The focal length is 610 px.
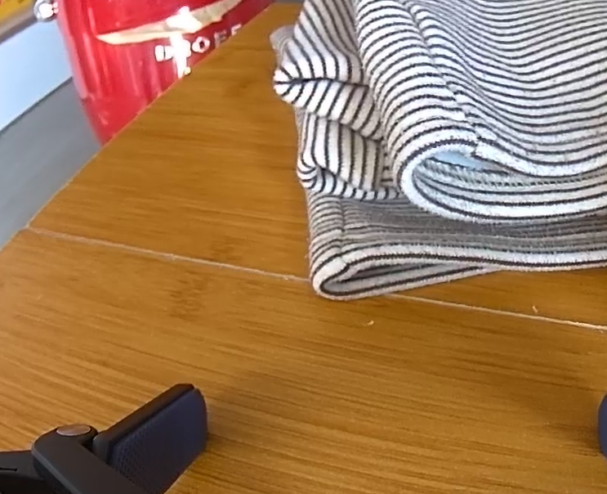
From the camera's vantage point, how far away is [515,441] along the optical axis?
5.62 inches

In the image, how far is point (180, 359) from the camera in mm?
177

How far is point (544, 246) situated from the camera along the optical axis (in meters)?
0.18

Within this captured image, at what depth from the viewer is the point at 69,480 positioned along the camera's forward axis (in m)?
0.08

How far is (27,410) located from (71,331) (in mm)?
32

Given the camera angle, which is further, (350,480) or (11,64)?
(11,64)

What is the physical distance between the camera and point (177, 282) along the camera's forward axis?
0.20 m

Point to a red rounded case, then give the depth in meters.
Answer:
[162,9], 0.580 meters

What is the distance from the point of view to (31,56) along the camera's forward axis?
4.889 feet

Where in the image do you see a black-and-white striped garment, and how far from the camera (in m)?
(505, 100), 0.173 m

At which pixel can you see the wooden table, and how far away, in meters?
(235, 361), 0.174 meters

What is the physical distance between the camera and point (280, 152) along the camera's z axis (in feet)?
0.85

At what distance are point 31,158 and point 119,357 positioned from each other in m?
1.37

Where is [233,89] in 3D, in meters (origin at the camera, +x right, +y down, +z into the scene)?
(-0.038, -0.082, 0.313)

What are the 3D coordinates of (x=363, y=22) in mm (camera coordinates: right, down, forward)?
(16, -66, 172)

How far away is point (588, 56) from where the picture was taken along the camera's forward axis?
0.18 m

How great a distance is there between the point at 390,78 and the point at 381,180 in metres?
0.03

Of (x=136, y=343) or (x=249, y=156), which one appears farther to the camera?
(x=249, y=156)

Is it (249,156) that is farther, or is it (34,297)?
(249,156)

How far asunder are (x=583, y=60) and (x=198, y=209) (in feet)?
0.49
